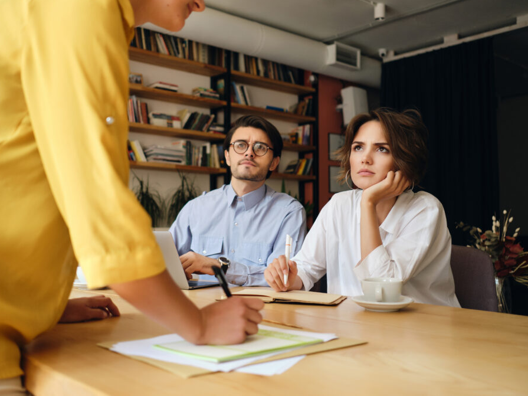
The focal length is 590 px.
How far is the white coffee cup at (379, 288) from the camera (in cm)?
137.5
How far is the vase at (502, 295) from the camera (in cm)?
280.0
